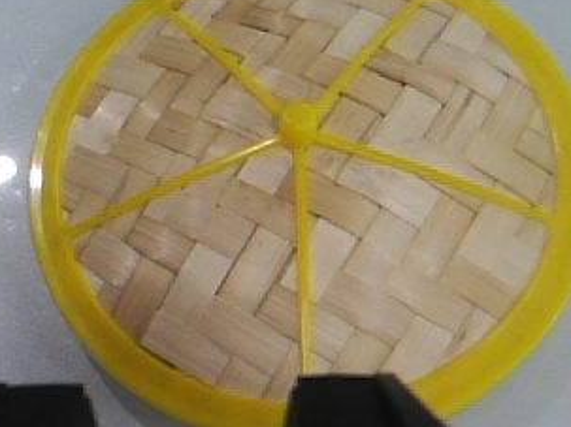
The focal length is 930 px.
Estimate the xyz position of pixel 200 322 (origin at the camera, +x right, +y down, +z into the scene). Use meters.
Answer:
(-0.031, 0.039, 0.334)

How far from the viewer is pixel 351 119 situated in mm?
357

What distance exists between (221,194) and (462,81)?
10.7 centimetres

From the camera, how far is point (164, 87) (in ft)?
1.222

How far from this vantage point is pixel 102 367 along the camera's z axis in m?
0.353

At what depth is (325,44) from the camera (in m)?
0.377

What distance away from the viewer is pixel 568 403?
35.1cm

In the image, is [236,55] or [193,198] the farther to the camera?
[236,55]

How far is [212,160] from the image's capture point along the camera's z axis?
351 mm

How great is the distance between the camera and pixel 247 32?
383mm

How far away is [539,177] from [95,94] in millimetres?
178

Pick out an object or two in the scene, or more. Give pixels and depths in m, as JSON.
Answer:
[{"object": "woven lid", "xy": [313, 187], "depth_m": 0.345}]

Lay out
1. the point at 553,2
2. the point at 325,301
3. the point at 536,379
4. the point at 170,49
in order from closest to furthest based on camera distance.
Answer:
the point at 325,301, the point at 536,379, the point at 170,49, the point at 553,2

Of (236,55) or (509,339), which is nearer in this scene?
(509,339)

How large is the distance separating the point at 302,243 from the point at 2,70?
172 millimetres

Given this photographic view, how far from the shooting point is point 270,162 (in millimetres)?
348

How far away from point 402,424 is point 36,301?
28.8cm

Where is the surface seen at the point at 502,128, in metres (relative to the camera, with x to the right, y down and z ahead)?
(0.082, -0.033, 0.368)
